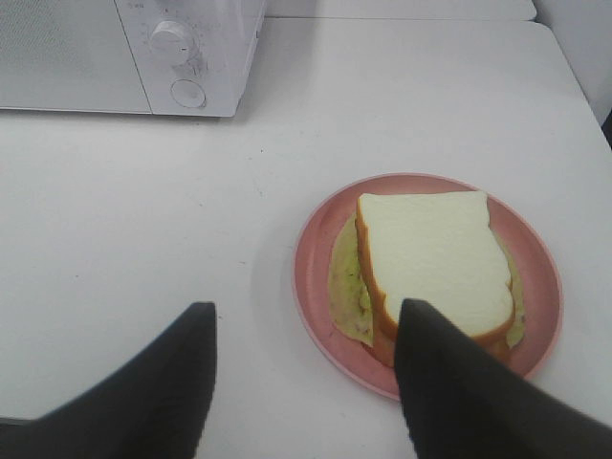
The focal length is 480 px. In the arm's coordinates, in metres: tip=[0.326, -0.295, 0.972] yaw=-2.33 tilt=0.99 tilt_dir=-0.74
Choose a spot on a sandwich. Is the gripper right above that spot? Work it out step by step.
Sandwich: at (435, 263)
Spot straight below the gripper: below the image
Offset right in the image ~ 0.096 m
Offset up in the image ~ 0.130 m
Image right, in the arm's axes = (cos(yaw), sin(yaw)) = (cos(-2.33), sin(-2.33)) = (-0.688, -0.725)
Image up, in the arm's axes = (-sin(yaw), cos(yaw)) = (0.725, -0.688)
Move = offset right * image right + offset up * image up = 0.096 * (-0.688, -0.725) + 0.130 * (0.725, -0.688) = (0.028, -0.159) m
Goal = tip + move = (0.326, -0.295) + (0.028, -0.159) = (0.354, -0.454) m
Length of the move = sqrt(0.028**2 + (-0.159)**2) = 0.161 m
Lined up (within 0.02 m)? 0.161 >= 0.02, so no
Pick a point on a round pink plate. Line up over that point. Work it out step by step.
Round pink plate: at (316, 250)
Spot straight below the gripper: below the image
Offset right in the image ~ 0.009 m
Offset up in the image ~ 0.170 m
Image right, in the arm's axes = (cos(yaw), sin(yaw)) = (cos(-2.33), sin(-2.33)) = (-0.688, -0.725)
Image up, in the arm's axes = (-sin(yaw), cos(yaw)) = (0.725, -0.688)
Move = offset right * image right + offset up * image up = 0.009 * (-0.688, -0.725) + 0.170 * (0.725, -0.688) = (0.117, -0.123) m
Goal = tip + move = (0.326, -0.295) + (0.117, -0.123) = (0.443, -0.418) m
Length of the move = sqrt(0.117**2 + (-0.123)**2) = 0.170 m
Already lined up (within 0.02 m)? 0.170 >= 0.02, so no
